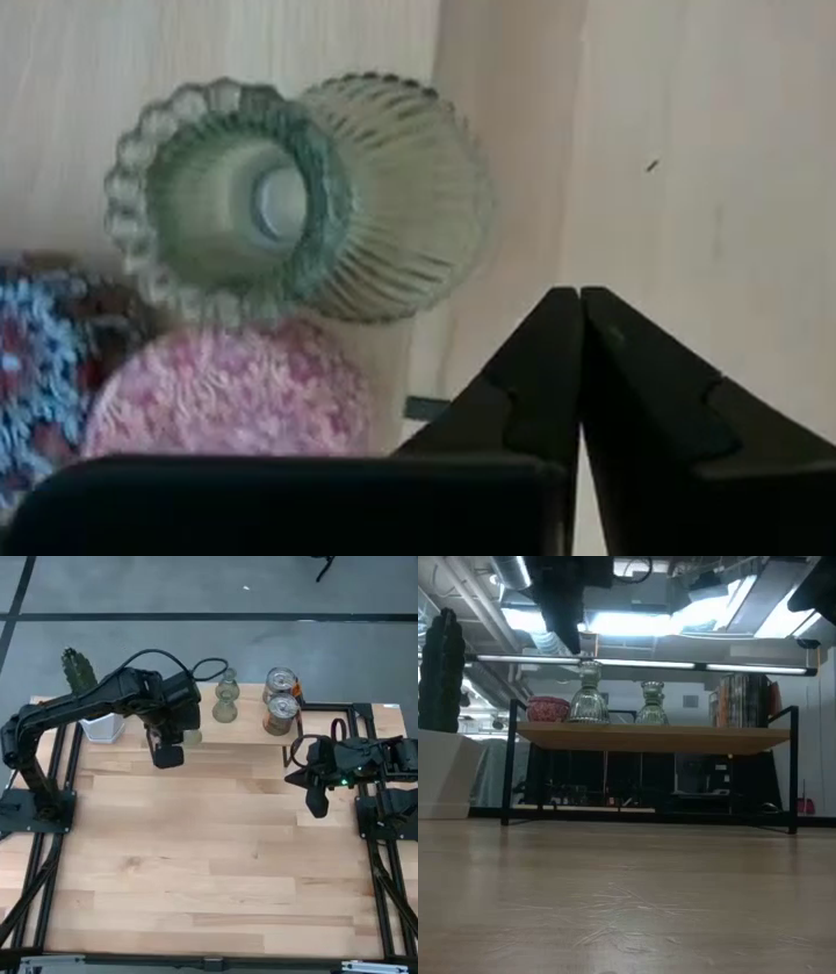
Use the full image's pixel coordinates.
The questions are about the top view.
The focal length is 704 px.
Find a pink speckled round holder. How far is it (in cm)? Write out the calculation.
Position in the image: (234, 393)
Endpoints: (102, 390), (367, 388)
Span in the image = sqrt((367 - 102)**2 + (390 - 388)**2) = 265 px
Physical span ~ 6.0 cm
Depth = focal length * physical span / span in the image = 704 * 6.0 / 265 = 15.9 cm
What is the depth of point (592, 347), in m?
0.09
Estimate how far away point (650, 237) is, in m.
0.34
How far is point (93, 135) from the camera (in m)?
0.20
